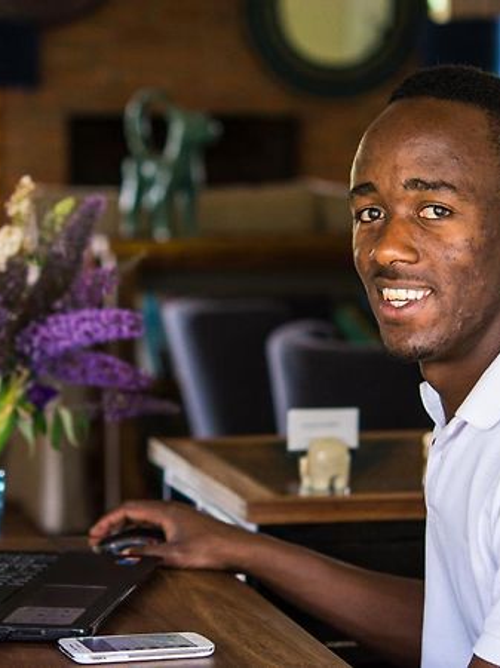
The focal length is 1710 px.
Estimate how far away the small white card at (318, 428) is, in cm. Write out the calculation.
Edges: (286, 430), (359, 429)
Actual span across the line of sight ≈ 12.3 cm
Apparent span = √((359 - 286)² + (430 - 429)²) = 73 px
Depth = focal length × actual span / apparent span = 1710 × 12.3 / 73 = 288.1 cm
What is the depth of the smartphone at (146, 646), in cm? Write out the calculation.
Edges: (61, 652), (213, 643)
Actual span across the line of sight ≈ 15.8 cm
Apparent span = √((213 - 61)² + (652 - 643)²) = 152 px
Depth = focal length × actual span / apparent span = 1710 × 15.8 / 152 = 177.8 cm
